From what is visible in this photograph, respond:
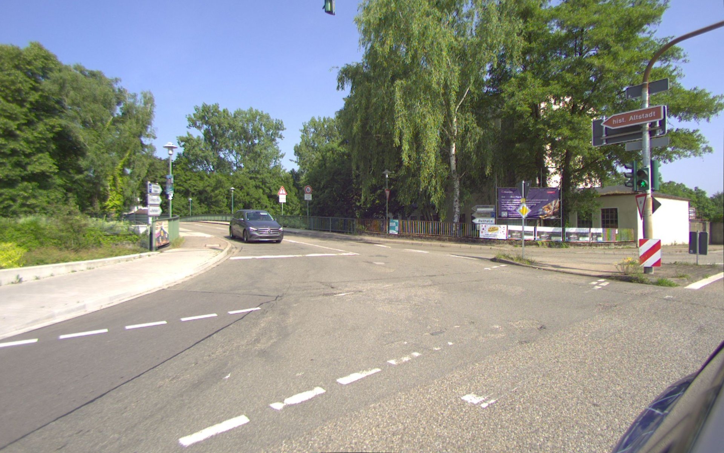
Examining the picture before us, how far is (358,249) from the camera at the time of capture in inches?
615

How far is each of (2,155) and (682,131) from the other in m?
47.1

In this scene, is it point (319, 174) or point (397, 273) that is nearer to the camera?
point (397, 273)

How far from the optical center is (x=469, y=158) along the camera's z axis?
2209 cm

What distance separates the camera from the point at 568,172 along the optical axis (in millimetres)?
22543

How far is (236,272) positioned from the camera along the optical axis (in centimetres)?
941

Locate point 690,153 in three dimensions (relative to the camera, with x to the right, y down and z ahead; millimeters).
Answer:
(17014, -3369, 19117)

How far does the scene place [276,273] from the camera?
9.54 metres

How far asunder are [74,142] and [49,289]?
118 ft

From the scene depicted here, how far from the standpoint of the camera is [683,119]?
59.5 feet

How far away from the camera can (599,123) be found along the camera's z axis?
458 inches

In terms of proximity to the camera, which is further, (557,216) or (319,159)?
(319,159)

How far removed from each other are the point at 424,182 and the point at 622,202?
13.4 meters

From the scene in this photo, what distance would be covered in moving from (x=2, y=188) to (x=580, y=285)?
4292 centimetres

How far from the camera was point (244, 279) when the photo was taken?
8.66 metres

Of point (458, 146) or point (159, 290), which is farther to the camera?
point (458, 146)

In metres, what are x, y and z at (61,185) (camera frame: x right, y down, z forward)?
(-29.59, -3.50, 37.50)

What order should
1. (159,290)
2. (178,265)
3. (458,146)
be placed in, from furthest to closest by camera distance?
(458,146), (178,265), (159,290)

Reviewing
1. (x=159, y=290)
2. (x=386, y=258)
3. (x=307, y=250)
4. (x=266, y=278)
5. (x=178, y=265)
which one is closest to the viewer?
(x=159, y=290)

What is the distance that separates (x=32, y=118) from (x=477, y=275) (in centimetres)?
4200

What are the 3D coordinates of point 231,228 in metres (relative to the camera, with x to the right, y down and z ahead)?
(-6.74, 0.32, 20.05)

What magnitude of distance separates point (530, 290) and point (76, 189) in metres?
44.3

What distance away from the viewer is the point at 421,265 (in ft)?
38.5
